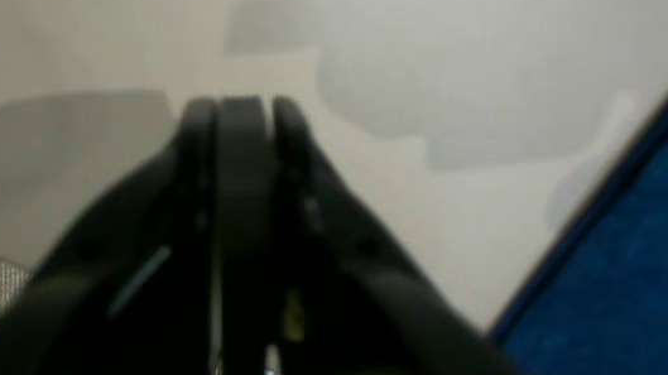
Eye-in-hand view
Along the camera's viewing axis, the spot at (x=162, y=245) is 8.5 cm out.
Along the camera's viewing axis, the spot at (x=621, y=351) is 18.5 cm out.
Along the camera's viewing axis, the spot at (x=197, y=11) is 13.6 cm out.
Along the camera's viewing axis, the spot at (x=649, y=150) is 17.2 cm out.
Along the camera's viewing axis, the spot at (x=606, y=116) is 16.6 cm out.
Along the camera's viewing axis, the spot at (x=131, y=202) is 9.0 cm out.
